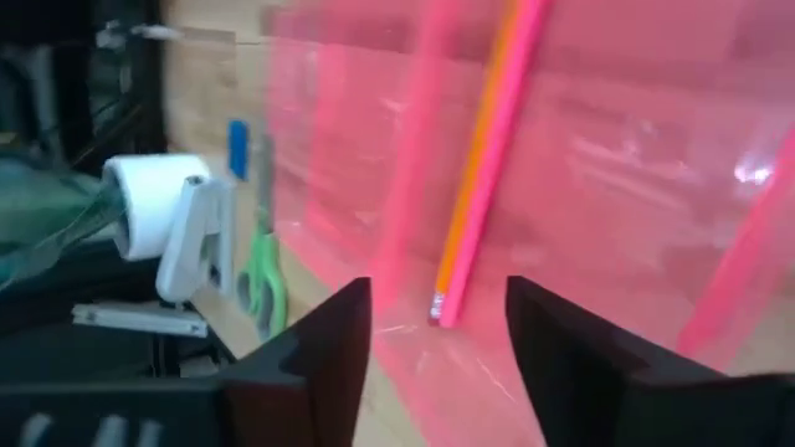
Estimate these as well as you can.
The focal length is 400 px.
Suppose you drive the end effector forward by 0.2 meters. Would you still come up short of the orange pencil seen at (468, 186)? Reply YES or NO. NO
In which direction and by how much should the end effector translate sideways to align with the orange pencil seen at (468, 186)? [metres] right by 0.017 meters
